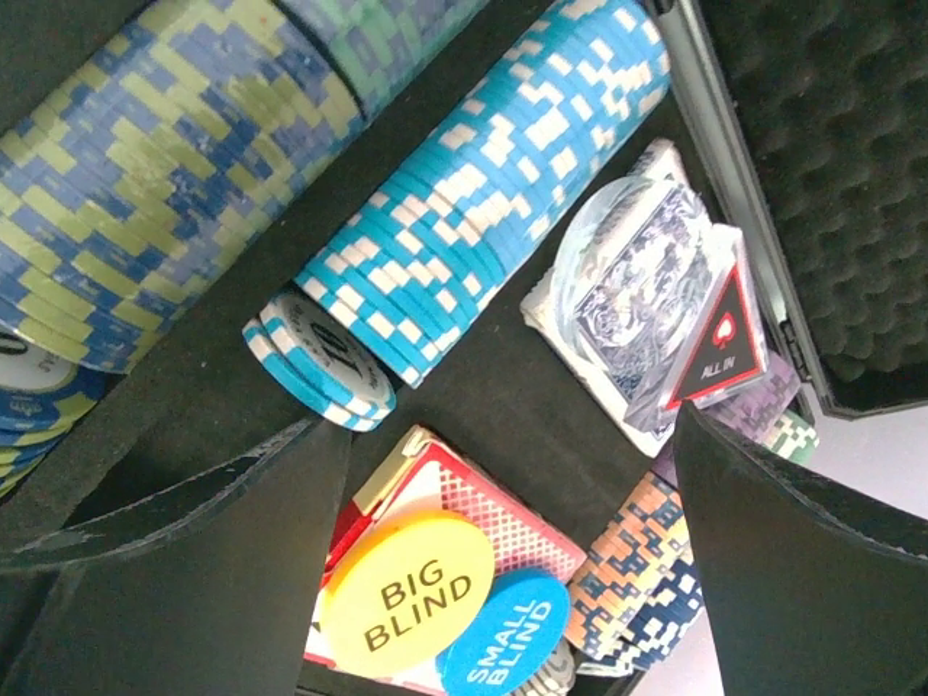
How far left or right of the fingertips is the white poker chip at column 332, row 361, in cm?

3.6 centimeters left, more or less.

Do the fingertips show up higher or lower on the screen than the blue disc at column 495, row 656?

In the shot, the fingertips appear higher than the blue disc at column 495, row 656.

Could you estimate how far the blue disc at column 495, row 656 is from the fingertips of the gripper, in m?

The fingertips are 0.097 meters from the blue disc at column 495, row 656.

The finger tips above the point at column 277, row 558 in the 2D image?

Yes.

